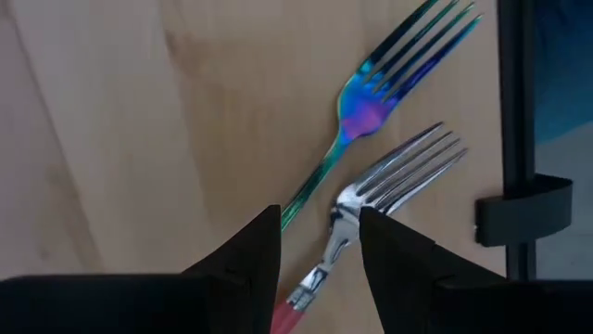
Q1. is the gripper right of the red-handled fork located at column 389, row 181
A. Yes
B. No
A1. B

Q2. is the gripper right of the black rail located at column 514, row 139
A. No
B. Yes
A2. A

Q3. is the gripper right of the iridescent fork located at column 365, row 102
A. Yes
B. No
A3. B

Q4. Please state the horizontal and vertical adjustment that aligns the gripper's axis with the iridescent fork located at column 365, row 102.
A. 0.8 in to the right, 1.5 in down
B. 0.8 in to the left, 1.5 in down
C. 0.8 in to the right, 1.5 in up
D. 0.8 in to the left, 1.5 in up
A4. C

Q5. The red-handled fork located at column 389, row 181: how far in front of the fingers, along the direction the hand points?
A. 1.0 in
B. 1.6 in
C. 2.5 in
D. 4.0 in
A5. B

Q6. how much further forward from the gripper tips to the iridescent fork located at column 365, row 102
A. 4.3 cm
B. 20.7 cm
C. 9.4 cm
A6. A

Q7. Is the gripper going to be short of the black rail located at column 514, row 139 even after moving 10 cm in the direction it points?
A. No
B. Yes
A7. A

